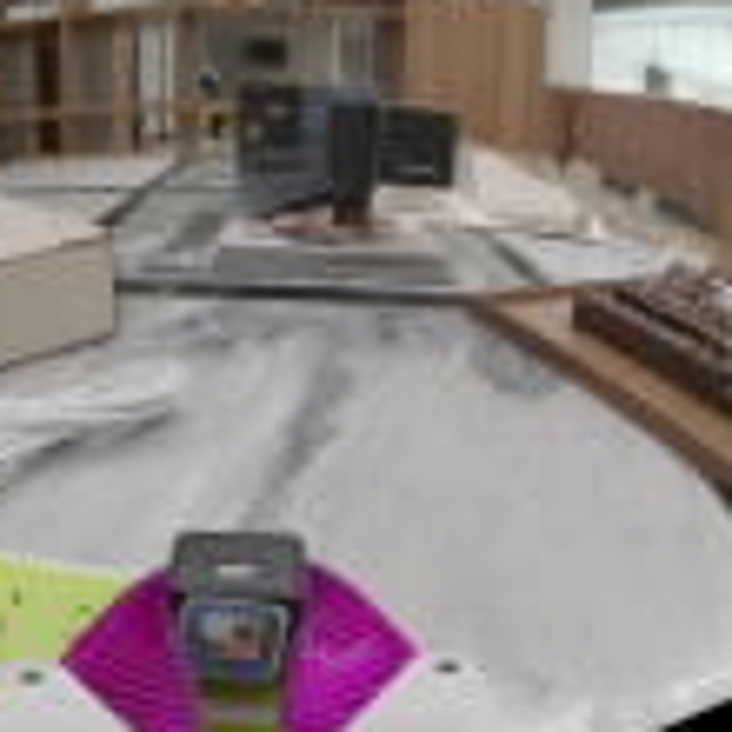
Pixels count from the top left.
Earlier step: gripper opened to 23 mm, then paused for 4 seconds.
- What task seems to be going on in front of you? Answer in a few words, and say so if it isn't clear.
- Unclear; nothing is being gripped
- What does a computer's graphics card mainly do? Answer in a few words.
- Renders images for display
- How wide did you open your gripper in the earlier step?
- 23 mm
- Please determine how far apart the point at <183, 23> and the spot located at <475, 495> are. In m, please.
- 3.05 metres.
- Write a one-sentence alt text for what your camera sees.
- A blurry view from a gripper with magenta parts over a grey-and-white marbled surface, with dark panels and wooden shelving in the background.
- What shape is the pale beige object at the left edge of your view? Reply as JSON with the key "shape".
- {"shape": "box-like"}
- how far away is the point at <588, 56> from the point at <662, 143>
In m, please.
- 1.73 metres.
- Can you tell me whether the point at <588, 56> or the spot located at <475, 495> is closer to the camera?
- The spot located at <475, 495>.
